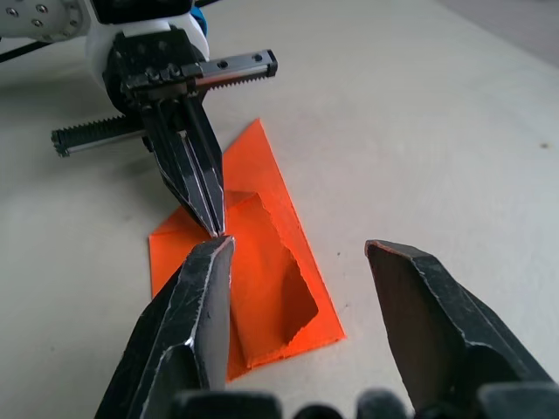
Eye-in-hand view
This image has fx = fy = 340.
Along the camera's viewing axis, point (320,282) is 153 mm out.
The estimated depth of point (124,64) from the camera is 160 mm.
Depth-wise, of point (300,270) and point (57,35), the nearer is point (300,270).
